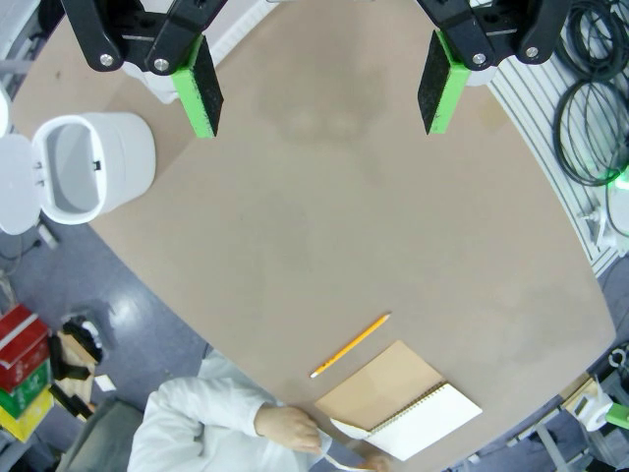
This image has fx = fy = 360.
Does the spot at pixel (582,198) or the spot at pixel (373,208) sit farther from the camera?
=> The spot at pixel (582,198)
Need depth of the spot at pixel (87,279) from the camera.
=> ~158.3cm
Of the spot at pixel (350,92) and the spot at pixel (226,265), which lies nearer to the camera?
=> The spot at pixel (350,92)
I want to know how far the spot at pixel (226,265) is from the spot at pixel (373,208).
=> ~23.5cm
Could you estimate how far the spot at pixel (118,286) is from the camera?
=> ~158.5cm
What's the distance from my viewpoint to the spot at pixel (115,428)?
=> ~160.2cm
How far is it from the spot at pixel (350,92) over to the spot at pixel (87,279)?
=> ~172.9cm
